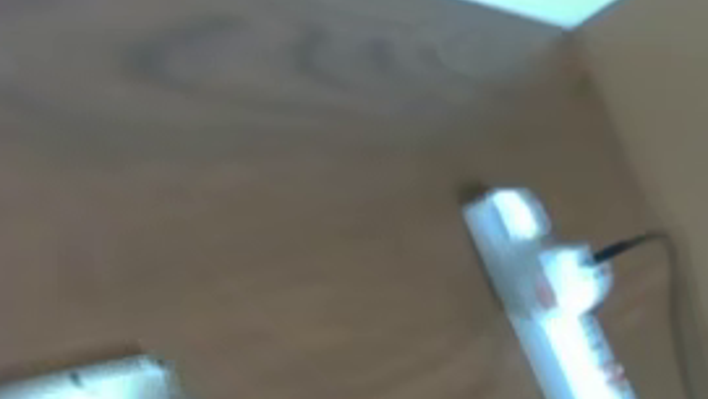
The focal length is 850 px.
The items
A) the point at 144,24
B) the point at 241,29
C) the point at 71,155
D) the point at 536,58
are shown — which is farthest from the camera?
the point at 536,58

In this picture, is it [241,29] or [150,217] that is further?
[241,29]

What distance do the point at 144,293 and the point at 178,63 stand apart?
14.9 cm

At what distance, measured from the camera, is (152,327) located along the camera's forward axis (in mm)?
399

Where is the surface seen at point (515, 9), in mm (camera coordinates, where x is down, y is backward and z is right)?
(-209, -918, 178)

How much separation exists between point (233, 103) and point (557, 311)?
0.863 ft

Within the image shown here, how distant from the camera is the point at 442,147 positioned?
0.664 meters

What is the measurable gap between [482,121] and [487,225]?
5.70 inches

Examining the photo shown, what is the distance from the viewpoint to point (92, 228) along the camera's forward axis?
0.403 m

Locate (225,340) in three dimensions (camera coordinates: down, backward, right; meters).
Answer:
(0.067, -0.422, -0.058)

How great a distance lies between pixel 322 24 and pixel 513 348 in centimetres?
26.9

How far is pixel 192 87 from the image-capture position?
1.619 feet

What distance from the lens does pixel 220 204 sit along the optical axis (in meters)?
0.465

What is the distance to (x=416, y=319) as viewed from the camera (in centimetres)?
53.8

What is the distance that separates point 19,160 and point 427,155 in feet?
1.040

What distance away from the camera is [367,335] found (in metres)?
0.495

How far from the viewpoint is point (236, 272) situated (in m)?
0.450

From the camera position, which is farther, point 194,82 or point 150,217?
point 194,82

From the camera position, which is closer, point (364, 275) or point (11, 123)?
point (11, 123)

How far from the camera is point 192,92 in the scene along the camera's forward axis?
1.615 ft

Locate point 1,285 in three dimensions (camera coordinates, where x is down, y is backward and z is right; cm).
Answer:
(3.3, -36.0, -13.3)

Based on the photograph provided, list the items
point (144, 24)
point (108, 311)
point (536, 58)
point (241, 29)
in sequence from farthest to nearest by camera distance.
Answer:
point (536, 58)
point (241, 29)
point (144, 24)
point (108, 311)

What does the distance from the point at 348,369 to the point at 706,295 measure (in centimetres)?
64.1
